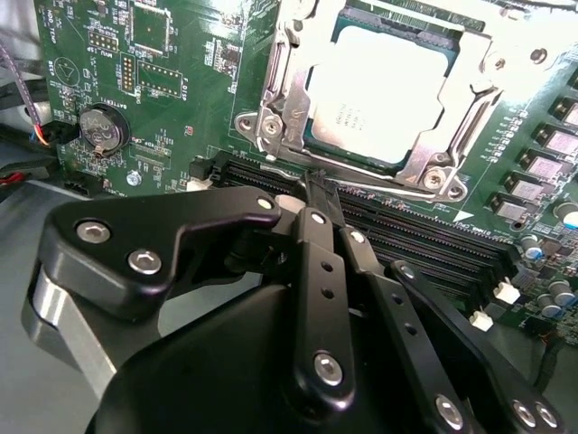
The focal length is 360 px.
Checking: how far is the green board seen at (181, 54) from my camera right now?
[a] 14.3 cm [b] 8.9 cm
a
Checking: how far is the spot at (266, 250) from my camera right now?
[a] 20.0 cm [b] 6.1 cm [c] 11.1 cm [d] 36.1 cm
c
Checking: how far is the cpu cover seen at (291, 90) from my camera right now?
[a] 4.5 cm [b] 13.6 cm [c] 7.8 cm
b
Checking: how far is the spot at (266, 411) from my camera right now?
[a] 5.9 cm [b] 3.0 cm
a
Checking: how far is the spot at (288, 391) from my camera right now?
[a] 13.5 cm [b] 6.2 cm [c] 29.4 cm [d] 64.1 cm
b
